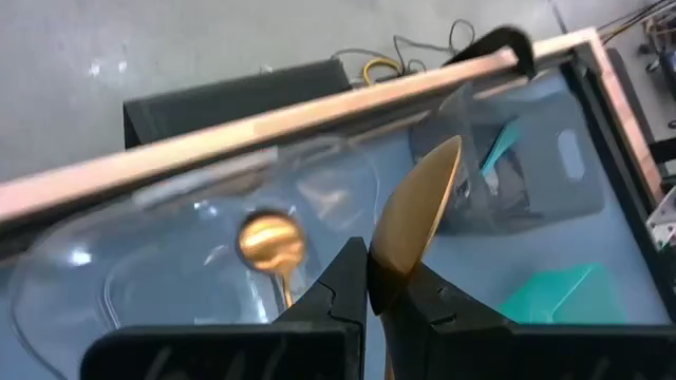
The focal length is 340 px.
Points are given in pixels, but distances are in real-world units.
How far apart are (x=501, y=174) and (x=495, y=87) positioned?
0.365 ft

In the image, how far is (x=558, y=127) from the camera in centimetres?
40.0

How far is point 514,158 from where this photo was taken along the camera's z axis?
0.43 m

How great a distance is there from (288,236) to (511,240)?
0.28 meters

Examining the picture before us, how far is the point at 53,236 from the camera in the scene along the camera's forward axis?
0.20 metres

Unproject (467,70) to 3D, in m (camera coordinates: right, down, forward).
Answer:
(0.152, -0.148, 0.410)

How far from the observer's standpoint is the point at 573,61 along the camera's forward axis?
0.53m

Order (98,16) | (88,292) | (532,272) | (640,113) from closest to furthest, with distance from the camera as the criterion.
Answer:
(88,292) → (532,272) → (98,16) → (640,113)

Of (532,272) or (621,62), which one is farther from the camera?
(621,62)

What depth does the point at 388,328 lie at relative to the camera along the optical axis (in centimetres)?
8.5

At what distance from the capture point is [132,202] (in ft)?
0.73

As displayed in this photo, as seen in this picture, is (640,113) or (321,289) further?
(640,113)

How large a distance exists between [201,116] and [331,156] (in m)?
0.39

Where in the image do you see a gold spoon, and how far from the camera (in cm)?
[415, 228], 7.1 cm

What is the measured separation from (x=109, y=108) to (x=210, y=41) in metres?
0.39

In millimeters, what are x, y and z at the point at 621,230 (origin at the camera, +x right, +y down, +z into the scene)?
(439, 59, 529)

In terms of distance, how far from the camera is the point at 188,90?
2.011 ft

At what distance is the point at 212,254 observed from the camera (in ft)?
0.80
